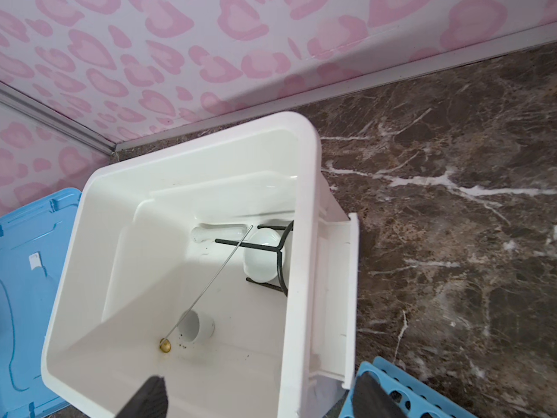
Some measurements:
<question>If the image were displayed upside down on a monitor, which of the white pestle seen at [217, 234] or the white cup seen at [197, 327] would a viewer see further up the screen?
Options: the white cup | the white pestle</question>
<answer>the white cup</answer>
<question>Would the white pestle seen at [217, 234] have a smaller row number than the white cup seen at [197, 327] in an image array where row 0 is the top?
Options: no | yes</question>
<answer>yes</answer>
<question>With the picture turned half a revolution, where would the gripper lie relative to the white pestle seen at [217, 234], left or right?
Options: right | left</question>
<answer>left</answer>
